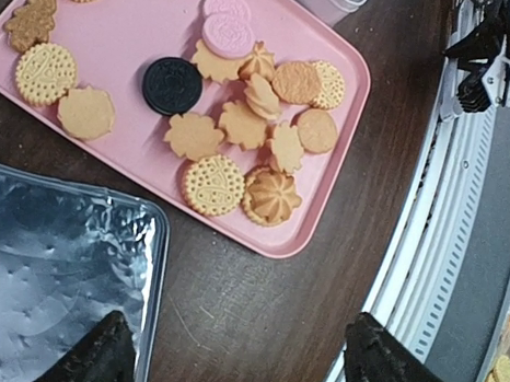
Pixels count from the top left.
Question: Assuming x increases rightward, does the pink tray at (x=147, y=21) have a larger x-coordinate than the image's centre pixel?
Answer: no

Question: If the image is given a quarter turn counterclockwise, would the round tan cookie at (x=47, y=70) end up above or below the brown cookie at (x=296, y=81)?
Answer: below

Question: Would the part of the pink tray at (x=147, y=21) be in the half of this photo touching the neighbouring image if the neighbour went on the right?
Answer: no

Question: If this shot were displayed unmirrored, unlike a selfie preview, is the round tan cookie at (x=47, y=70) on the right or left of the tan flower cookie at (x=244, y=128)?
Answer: left

